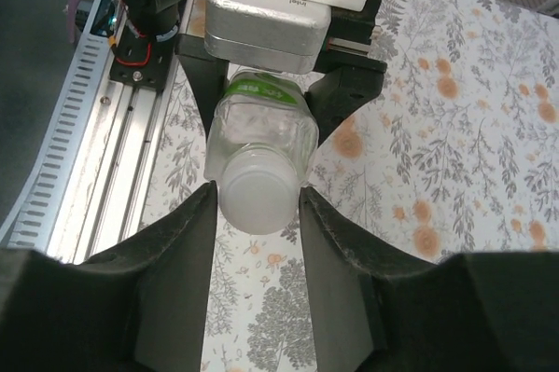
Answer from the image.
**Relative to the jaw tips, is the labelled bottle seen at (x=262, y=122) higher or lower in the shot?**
higher

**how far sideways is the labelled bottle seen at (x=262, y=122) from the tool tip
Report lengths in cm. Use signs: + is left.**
-0.2

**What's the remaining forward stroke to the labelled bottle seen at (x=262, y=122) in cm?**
3.8

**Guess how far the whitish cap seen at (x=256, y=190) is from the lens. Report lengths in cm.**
14.8

